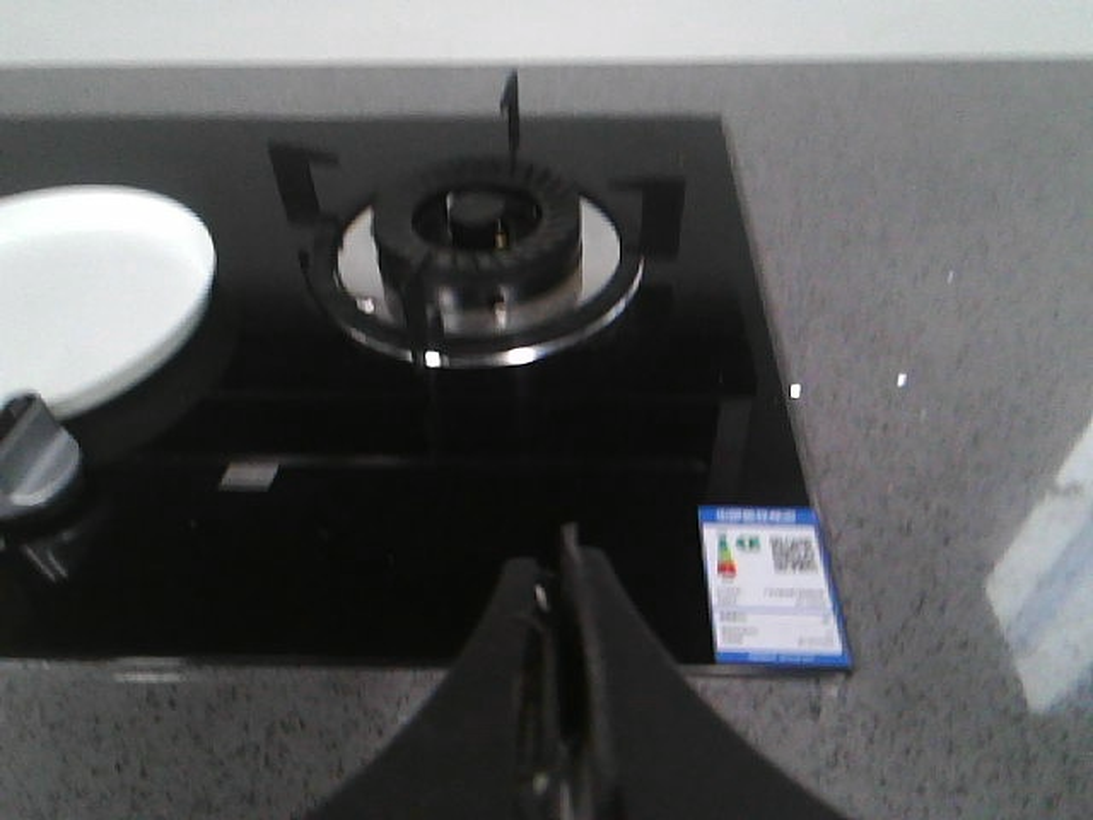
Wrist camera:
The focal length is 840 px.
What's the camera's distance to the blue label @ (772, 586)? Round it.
The distance from the camera to the blue label @ (772, 586) is 31 cm.
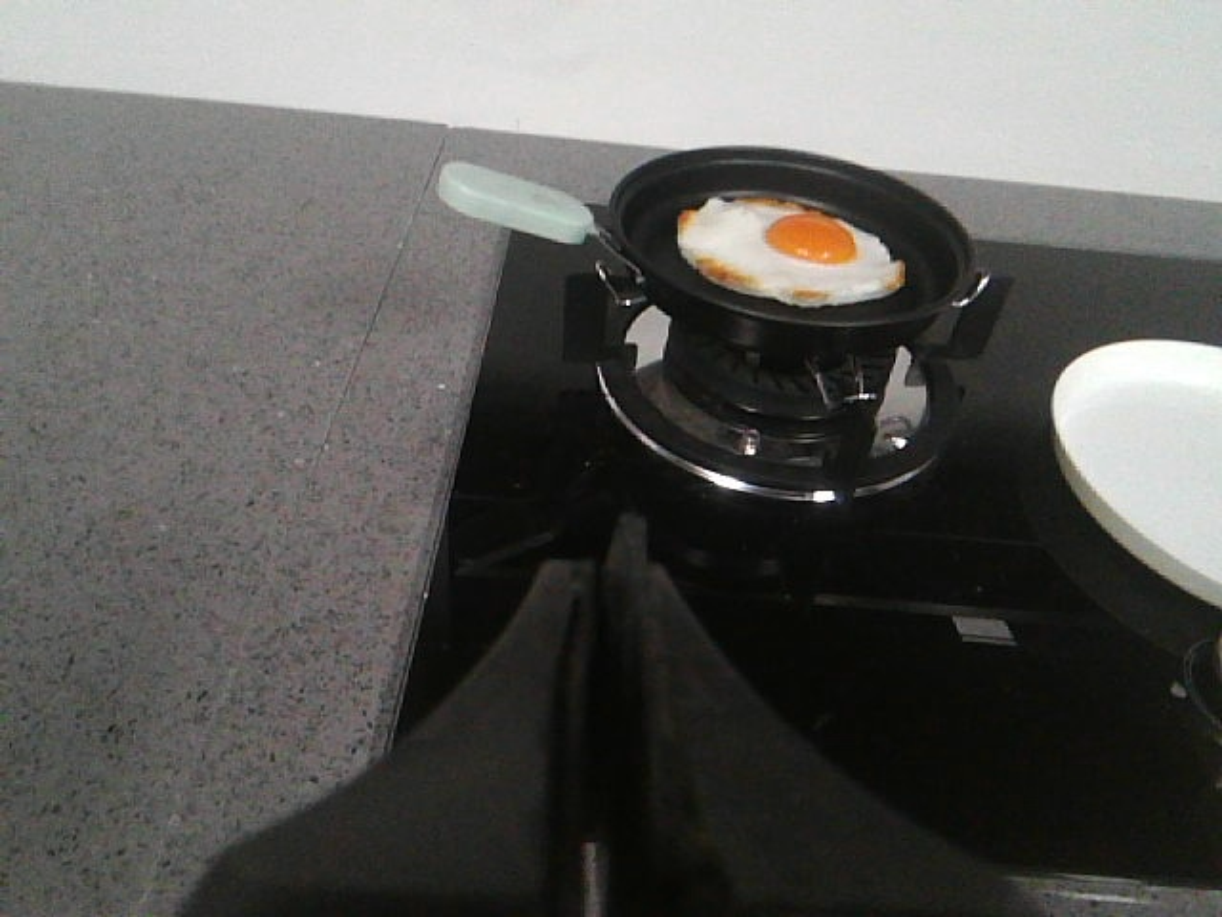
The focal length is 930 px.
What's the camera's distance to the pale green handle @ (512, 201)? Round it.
The distance from the camera to the pale green handle @ (512, 201) is 37 cm.
